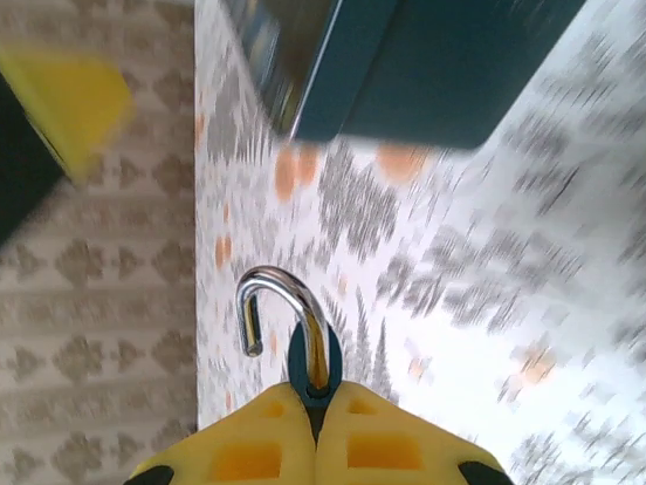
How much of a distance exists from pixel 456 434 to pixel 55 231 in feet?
2.178

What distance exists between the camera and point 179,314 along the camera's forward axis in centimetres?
72.9

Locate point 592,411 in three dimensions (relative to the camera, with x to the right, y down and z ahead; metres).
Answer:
(0.075, 0.047, 0.129)

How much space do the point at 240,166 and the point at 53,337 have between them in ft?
1.406

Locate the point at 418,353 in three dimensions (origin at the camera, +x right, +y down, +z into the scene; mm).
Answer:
(41, 48, 198)

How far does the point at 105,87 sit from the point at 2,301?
2.116 ft

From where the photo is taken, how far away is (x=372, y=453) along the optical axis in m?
0.074

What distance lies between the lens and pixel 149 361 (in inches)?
27.78

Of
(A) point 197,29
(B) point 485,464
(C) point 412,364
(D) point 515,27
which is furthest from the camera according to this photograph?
(A) point 197,29

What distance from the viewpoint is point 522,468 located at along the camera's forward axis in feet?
0.491

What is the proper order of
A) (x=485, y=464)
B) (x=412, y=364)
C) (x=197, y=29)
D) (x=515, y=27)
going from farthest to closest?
(x=197, y=29) > (x=412, y=364) > (x=515, y=27) > (x=485, y=464)

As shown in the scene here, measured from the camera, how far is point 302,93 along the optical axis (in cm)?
12.4

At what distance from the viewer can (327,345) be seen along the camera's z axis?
0.090 m

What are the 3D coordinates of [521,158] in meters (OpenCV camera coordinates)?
(0.065, -0.027, 0.150)

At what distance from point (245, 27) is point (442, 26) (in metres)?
0.084

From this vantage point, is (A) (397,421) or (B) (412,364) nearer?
(A) (397,421)

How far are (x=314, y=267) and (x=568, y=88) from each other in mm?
188

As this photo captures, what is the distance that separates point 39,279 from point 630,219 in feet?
2.374

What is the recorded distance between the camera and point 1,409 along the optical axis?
620mm

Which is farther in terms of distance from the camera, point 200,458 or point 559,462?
point 559,462

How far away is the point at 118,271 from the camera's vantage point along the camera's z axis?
69.4cm

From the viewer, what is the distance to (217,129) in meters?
0.540

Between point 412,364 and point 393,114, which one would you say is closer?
point 393,114
